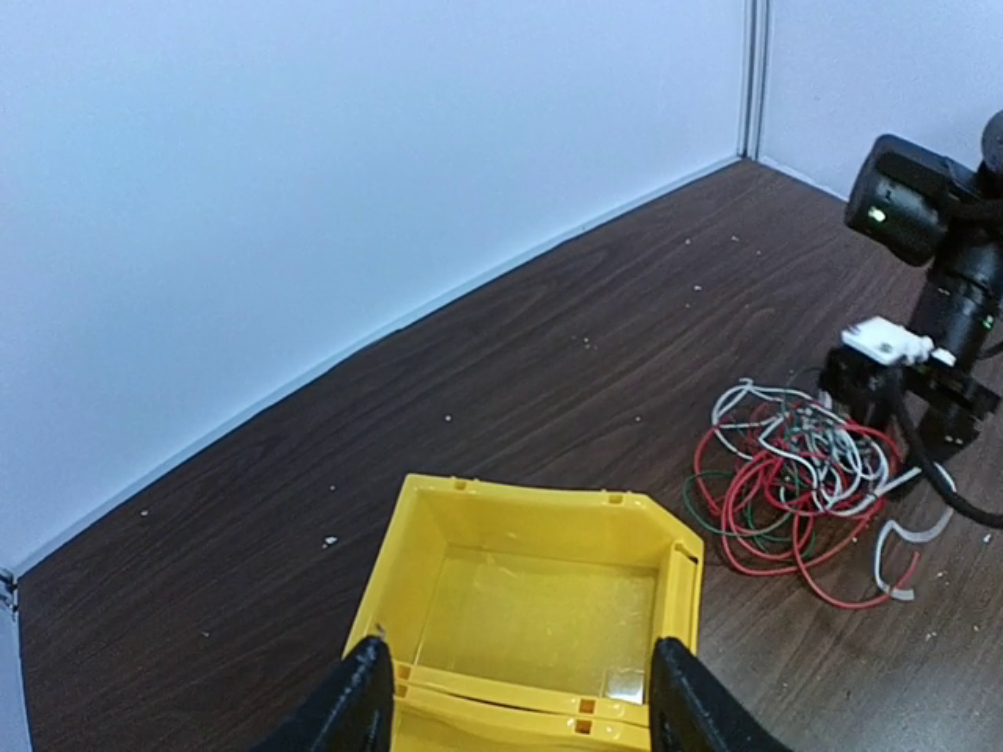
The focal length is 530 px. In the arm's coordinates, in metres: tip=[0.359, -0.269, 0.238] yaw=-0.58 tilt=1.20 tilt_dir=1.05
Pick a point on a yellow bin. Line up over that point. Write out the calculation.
Yellow bin: at (521, 599)
Where the gripper would land: (566, 741)
Gap right in the picture ≈ -0.032 m
Gap up in the picture ≈ 0.101 m
Picture right, in the arm's axes = (cos(yaw), sin(yaw)) = (cos(-0.58), sin(-0.58)) = (0.836, -0.548)
Picture up, in the arm's axes = (-sin(yaw), cos(yaw)) = (0.548, 0.836)
Move = gap right × picture right + gap up × picture up = -0.032 × (0.836, -0.548) + 0.101 × (0.548, 0.836) = (0.029, 0.102) m
New position = tip + move = (0.359, -0.269) + (0.029, 0.102) = (0.388, -0.167) m
Length of the move = √(0.029² + 0.102²) = 0.106 m
Lined up already (within 0.02 m)? 0.106 ≥ 0.02, so no
